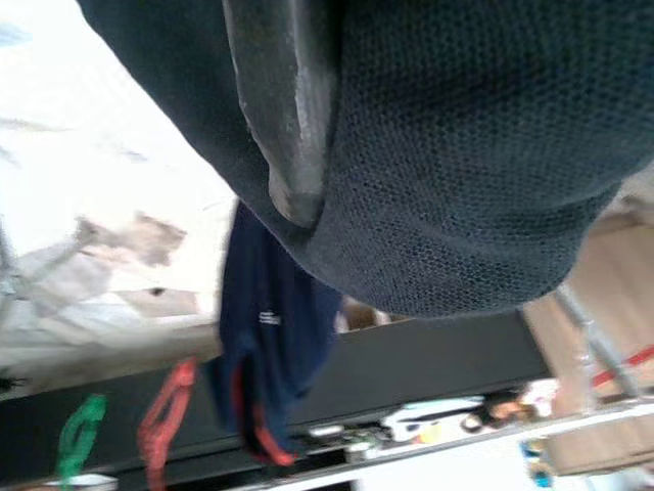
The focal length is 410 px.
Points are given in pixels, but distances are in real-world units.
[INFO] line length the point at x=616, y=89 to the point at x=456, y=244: 0.033 m
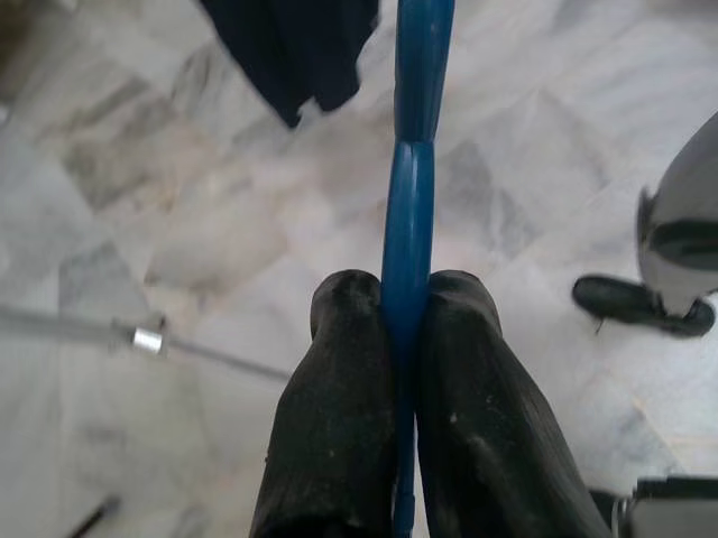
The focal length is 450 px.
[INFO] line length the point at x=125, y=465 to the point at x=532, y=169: 0.925 m
